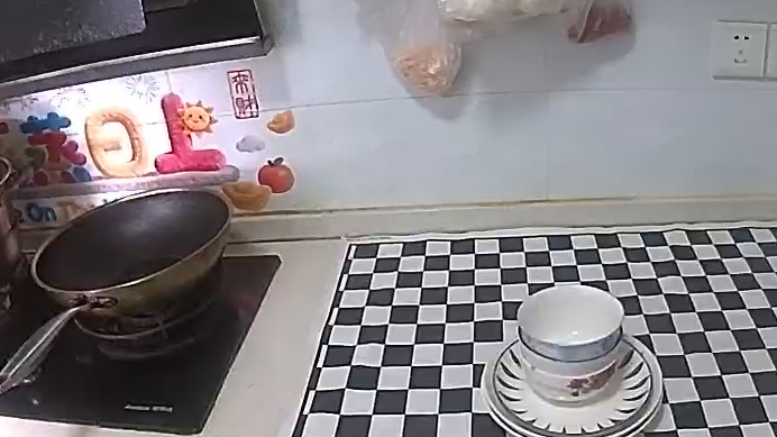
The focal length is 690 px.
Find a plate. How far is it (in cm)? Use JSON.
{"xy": [522, 412], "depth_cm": 75.1}
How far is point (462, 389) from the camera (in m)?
0.842
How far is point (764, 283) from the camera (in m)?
0.943
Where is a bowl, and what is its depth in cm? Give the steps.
Location: (572, 321)
Opposite edges: (516, 322), (622, 327)
Apparent size = sqrt((622 - 516)^2 + (327 - 322)^2) = 106 px
Real size ≈ 11.5 cm
Distance = focal length * real size / apparent size = 690 * 11.5 / 106 = 74.9 cm
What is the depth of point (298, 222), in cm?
119.7
